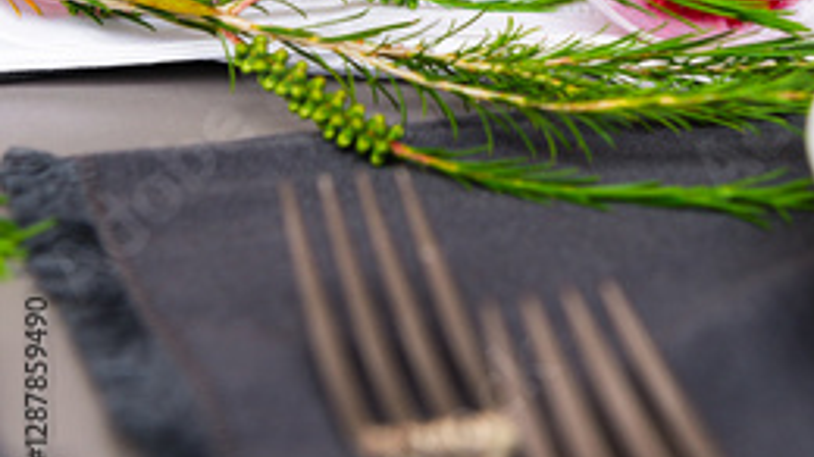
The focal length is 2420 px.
**Camera distance of the fork tine @ [324, 323]?
a. 16.7 inches b. 26.1 inches c. 40.6 inches**
a. 16.7 inches

**Tell me: pixel [70, 136] or pixel [574, 267], which is nearer the camera?
a. pixel [70, 136] b. pixel [574, 267]**
b. pixel [574, 267]

**Quick one: depth of pixel [383, 154]?
a. 9.5 inches b. 20.3 inches c. 4.4 inches**
b. 20.3 inches

**What distance separates pixel [474, 242] from the camera?
a. 32.6 inches b. 18.7 inches c. 10.7 inches**
b. 18.7 inches

**What's the length of the vector from pixel [70, 136] to the fork tine @ [324, 323]?
a. 5.6 inches b. 3.3 inches c. 2.0 inches**
a. 5.6 inches

